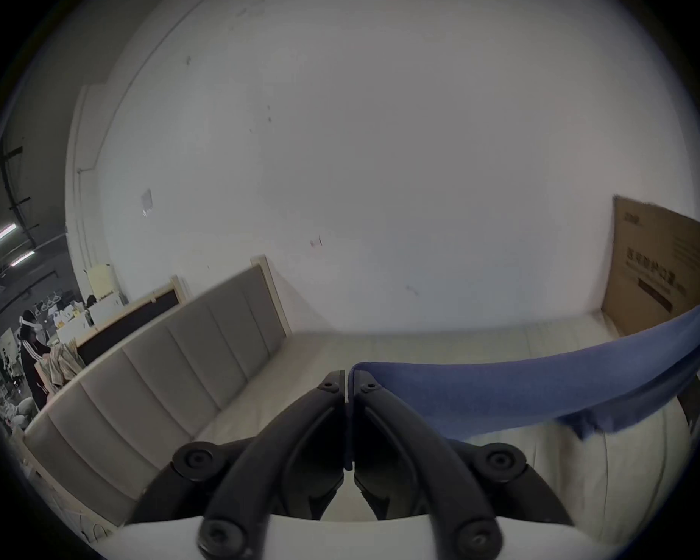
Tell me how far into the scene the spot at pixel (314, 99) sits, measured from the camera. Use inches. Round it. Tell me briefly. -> The camera sees the spot at pixel (314, 99) at a depth of 23 inches.
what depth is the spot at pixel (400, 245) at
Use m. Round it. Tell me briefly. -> The spot at pixel (400, 245) lies at roughly 0.71 meters from the camera.
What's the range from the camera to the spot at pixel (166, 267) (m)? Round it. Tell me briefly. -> The spot at pixel (166, 267) has a depth from the camera of 1.24 meters.
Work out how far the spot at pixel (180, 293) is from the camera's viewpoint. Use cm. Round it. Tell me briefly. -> In camera coordinates, the spot at pixel (180, 293) has a depth of 115 centimeters.
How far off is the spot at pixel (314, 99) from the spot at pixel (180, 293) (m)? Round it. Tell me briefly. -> distance from the spot at pixel (180, 293) to the spot at pixel (314, 99) is roughly 1.38 meters
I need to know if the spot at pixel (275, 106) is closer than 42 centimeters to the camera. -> No.
